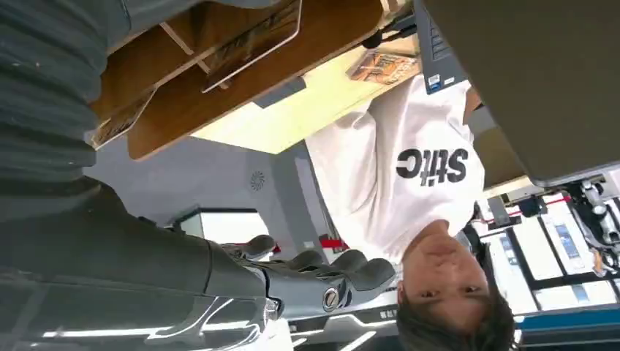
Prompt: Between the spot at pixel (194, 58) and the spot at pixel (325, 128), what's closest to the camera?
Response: the spot at pixel (194, 58)

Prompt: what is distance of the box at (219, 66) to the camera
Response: 6.1 in

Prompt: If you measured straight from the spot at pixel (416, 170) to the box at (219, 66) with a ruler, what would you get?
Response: 21.0 in

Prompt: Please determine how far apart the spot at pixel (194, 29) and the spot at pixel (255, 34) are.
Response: 1.7 in

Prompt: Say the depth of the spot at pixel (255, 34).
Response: 5.9 in

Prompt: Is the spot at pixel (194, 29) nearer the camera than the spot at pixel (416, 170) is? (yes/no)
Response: yes

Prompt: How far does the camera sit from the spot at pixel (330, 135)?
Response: 22.7 in

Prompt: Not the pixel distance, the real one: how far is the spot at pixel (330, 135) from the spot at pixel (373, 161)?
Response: 3.9 in

